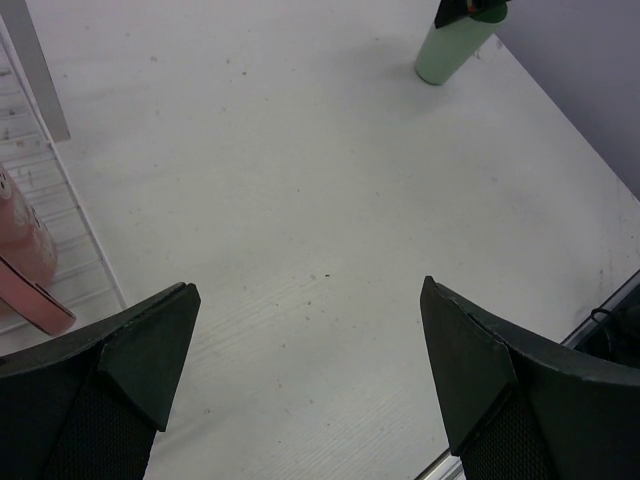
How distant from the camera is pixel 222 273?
1.257 ft

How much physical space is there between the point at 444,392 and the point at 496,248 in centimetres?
43.5

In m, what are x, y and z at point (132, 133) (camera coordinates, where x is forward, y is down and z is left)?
(0.415, -0.118, 0.208)

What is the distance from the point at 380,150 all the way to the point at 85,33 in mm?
379

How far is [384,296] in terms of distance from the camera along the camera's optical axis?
0.428 metres

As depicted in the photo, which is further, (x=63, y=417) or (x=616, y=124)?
(x=616, y=124)

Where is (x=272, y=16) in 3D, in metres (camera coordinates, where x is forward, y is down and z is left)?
(0.560, -0.328, 0.078)

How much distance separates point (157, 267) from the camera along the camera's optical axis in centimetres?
36.6

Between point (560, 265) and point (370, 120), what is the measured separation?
1.079ft

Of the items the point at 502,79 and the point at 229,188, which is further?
the point at 502,79

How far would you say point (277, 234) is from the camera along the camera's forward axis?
0.419m

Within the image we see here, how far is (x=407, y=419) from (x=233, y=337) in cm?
18.7

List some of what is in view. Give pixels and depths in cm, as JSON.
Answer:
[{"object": "pink mug", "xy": [24, 249], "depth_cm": 24.4}]

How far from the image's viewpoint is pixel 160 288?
1.180 feet

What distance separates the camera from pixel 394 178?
1.652 feet

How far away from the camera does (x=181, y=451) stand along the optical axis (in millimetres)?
312

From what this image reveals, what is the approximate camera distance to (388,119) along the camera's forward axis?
54.7 cm
